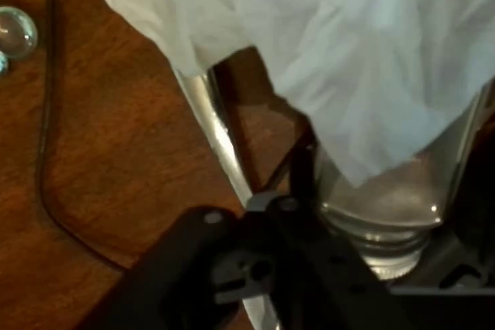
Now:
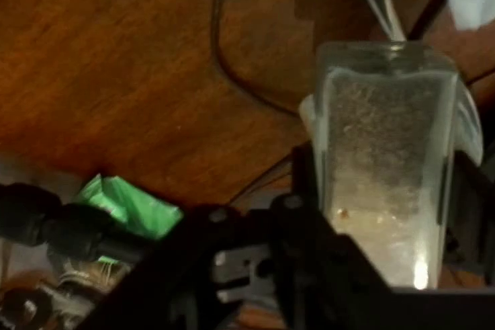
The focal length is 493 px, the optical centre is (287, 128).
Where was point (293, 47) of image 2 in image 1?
[133, 194]
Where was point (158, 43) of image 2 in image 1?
out of view
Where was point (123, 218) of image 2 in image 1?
out of view
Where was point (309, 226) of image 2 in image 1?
on the gripper
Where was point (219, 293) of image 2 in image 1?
on the gripper
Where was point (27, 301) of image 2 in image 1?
out of view
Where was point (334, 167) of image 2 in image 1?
moved
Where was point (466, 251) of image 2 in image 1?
on the gripper
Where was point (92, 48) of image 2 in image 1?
out of view
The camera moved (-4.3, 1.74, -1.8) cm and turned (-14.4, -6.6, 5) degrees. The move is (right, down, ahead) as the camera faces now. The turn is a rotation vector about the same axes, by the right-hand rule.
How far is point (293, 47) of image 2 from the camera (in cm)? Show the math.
In image 1: (133, 194)
Lens distortion: small
Without the rotation = (133, 194) rotated by (14.4, 6.6, -5) degrees = (195, 80)
Parallax in x = 195 - 293 = -98 px
Pixels from centre = 195 - 287 = -92 px
Depth = (focal length * move right - pixels from centre * move ahead) / parallax = (493 * (-4.3) - (-92) * (-1.8)) / (-98) = (-2119.9 - 165.6) / (-98) = -2285.5 / (-98) = 23.3 cm
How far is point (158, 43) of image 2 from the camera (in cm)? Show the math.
In image 1: out of view, so can't triangulate
Depth ≈ 23.8 cm
